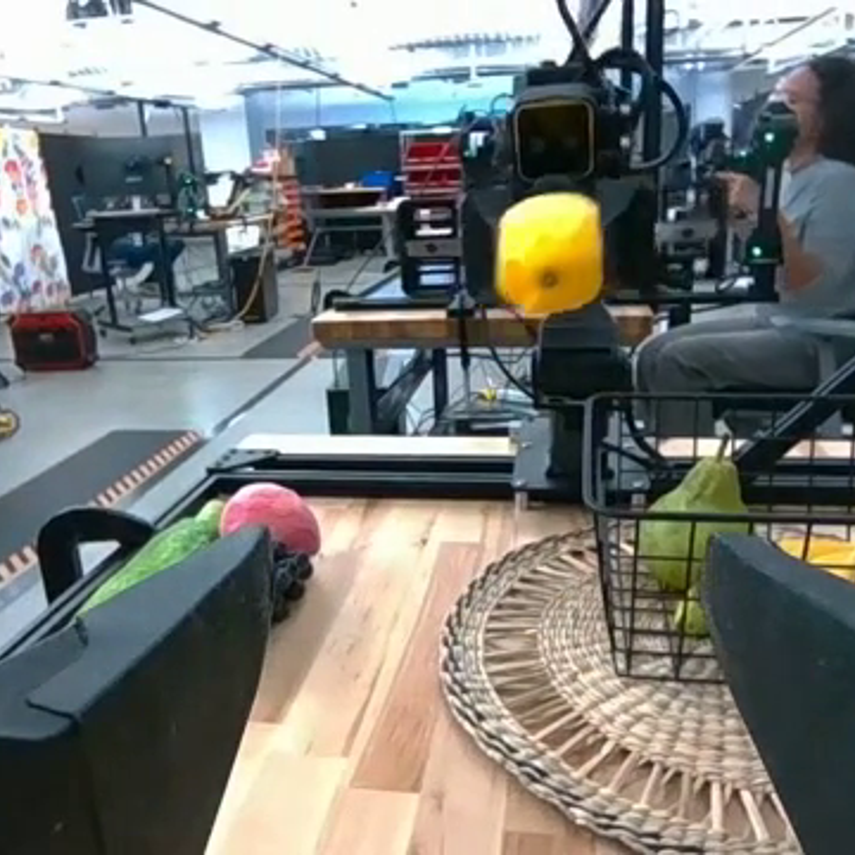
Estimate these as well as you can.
the green pear-like fruit at pixel (670, 542) depth = 50 cm
sideways alignment to the green pear-like fruit at pixel (670, 542) = 14 cm to the right
